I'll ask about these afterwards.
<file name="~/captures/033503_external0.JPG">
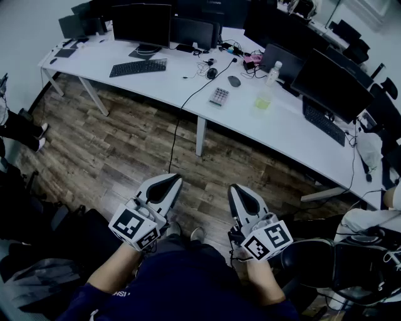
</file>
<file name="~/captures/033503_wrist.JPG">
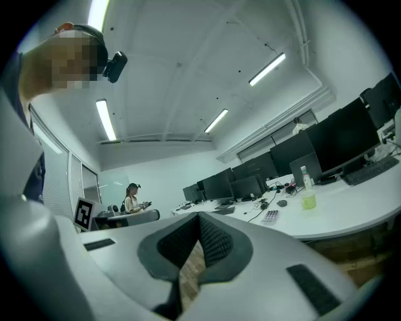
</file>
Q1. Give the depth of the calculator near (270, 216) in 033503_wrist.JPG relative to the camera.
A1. The calculator near (270, 216) in 033503_wrist.JPG sits about 1.6 ft away.

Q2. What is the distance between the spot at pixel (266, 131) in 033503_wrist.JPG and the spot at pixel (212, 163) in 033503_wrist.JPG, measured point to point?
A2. About 8.4 ft, straight-line.

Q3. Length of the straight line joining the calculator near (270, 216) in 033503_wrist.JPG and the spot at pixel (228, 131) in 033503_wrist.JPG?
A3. My estimate is 13.5 ft.

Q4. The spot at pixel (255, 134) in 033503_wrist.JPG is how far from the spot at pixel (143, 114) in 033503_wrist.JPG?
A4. Roughly 12.5 ft.

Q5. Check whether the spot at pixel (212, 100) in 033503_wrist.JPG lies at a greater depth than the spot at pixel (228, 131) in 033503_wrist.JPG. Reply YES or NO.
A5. NO.

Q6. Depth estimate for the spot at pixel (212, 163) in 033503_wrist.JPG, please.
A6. I'd say 14.1 ft.

